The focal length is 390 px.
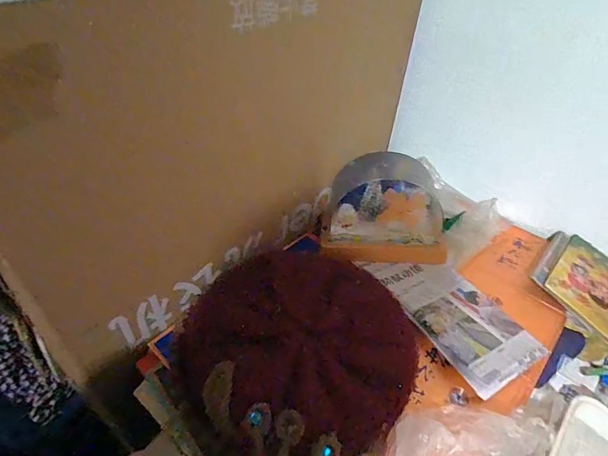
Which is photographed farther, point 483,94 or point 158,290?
point 483,94

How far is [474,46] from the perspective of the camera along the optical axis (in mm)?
604

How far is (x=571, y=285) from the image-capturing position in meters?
0.491

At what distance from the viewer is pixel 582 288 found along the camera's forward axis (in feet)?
1.615

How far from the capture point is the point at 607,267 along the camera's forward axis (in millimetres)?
534

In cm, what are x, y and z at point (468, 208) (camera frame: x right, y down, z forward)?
(24.7, -2.9, 58.6)

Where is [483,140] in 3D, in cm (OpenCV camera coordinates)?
(30.0, -14.7, 65.5)

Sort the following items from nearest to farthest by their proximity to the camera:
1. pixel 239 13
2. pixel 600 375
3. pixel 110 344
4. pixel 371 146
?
pixel 239 13
pixel 110 344
pixel 600 375
pixel 371 146

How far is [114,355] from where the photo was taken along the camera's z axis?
394mm

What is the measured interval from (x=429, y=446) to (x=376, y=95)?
436 mm

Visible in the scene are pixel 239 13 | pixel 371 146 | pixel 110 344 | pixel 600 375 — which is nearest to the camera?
pixel 239 13

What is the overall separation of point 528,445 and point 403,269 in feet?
0.731

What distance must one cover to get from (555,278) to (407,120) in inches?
13.02

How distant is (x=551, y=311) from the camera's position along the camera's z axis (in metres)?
0.488

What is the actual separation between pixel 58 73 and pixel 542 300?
1.823ft

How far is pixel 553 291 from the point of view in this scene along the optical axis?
478mm

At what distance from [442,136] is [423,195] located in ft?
0.697

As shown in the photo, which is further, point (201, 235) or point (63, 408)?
point (63, 408)

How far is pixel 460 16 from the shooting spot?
58.8 centimetres

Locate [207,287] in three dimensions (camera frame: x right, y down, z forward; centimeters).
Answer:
(-11.0, 6.7, 44.6)

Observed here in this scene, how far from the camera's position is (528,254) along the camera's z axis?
21.87 inches

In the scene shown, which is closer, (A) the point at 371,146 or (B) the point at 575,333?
(B) the point at 575,333

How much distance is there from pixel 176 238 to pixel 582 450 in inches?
17.46
